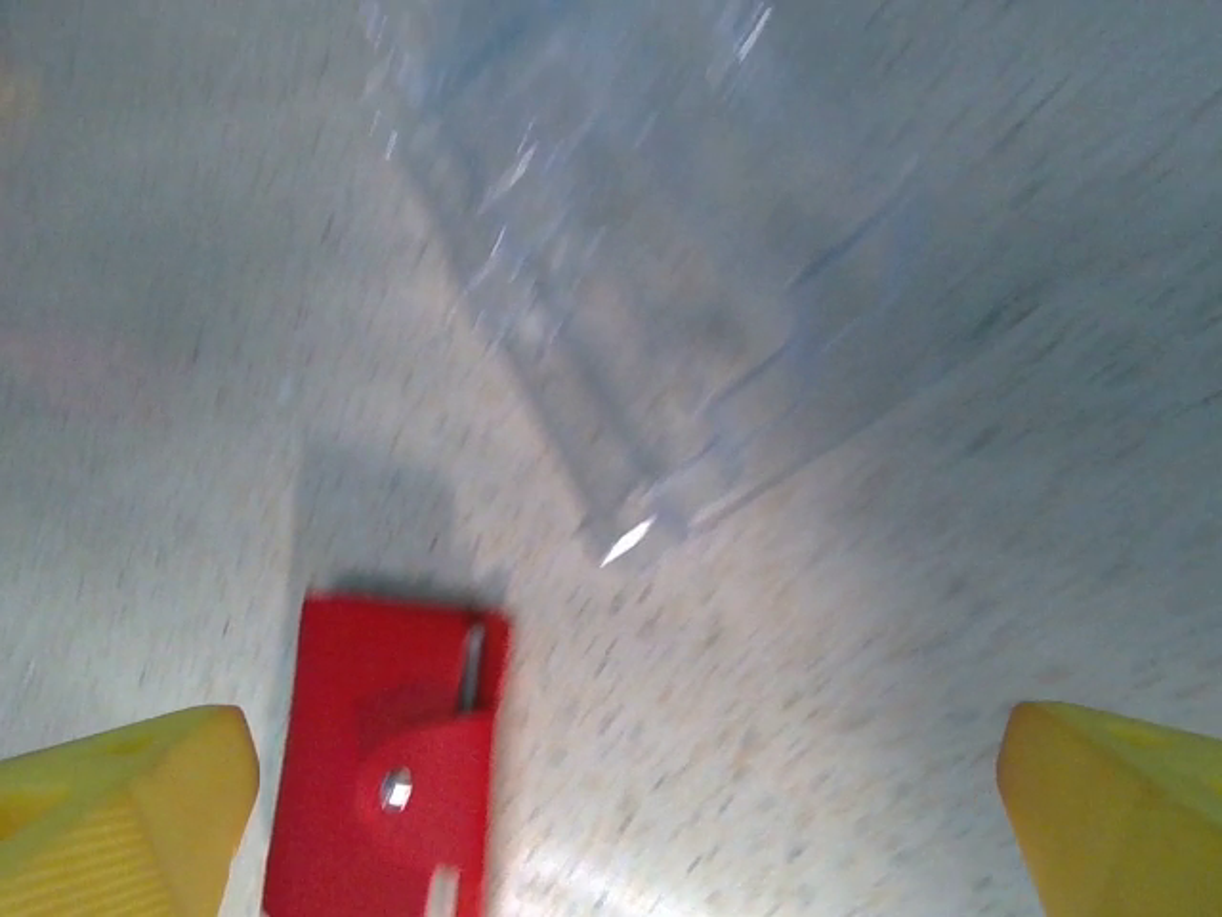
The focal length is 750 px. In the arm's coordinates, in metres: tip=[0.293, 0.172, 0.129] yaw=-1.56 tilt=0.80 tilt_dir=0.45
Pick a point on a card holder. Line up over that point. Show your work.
Card holder: at (392, 755)
Spot straight below the gripper: (804, 693)
Offset right in the image ≈ -0.121 m
Offset up in the image ≈ -0.018 m
Image right, in the arm's axes = (cos(yaw), sin(yaw)) = (cos(-1.56), sin(-1.56)) = (0.011, -1.000)
Image up, in the arm's axes = (-sin(yaw), cos(yaw)) = (1.000, 0.011)
Move = offset right * image right + offset up * image up = -0.121 * (0.011, -1.000) + (-0.018) * (1.000, 0.011) = (-0.019, 0.121) m
New position = tip + move = (0.293, 0.172) + (-0.019, 0.121) = (0.274, 0.293) m
Distance to move = sqrt((-0.019)^2 + 0.121^2) = 0.122 m
Already lined up (within 0.02 m)? 0.122 >= 0.02, so no
